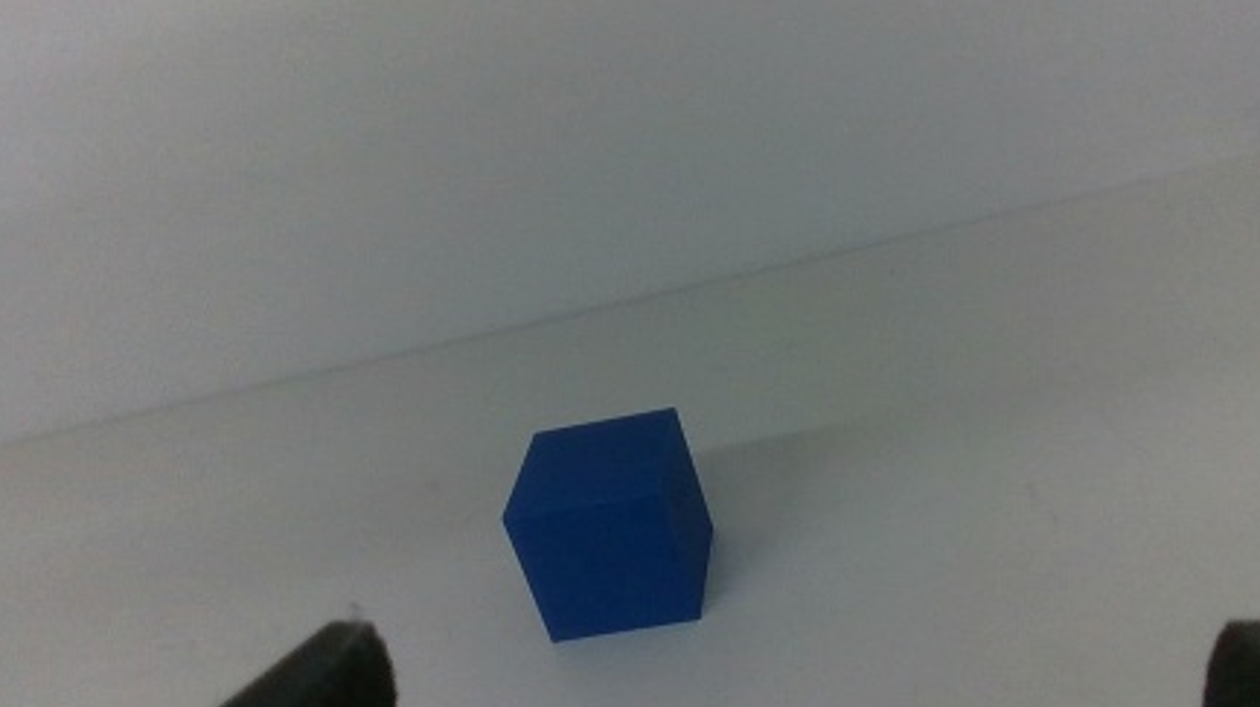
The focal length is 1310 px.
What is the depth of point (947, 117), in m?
0.62
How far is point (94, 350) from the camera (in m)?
0.68
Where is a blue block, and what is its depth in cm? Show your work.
Position in the image: (606, 522)
Opposite edges: (590, 426), (626, 629)
Size in the image = sqrt((626 - 590)^2 + (629 - 426)^2) = 206 px
Real size ≈ 6.7 cm
Distance from the camera = focal length * real size / size in the image = 1310 * 6.7 / 206 = 42.6 cm
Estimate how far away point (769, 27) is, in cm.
59.6
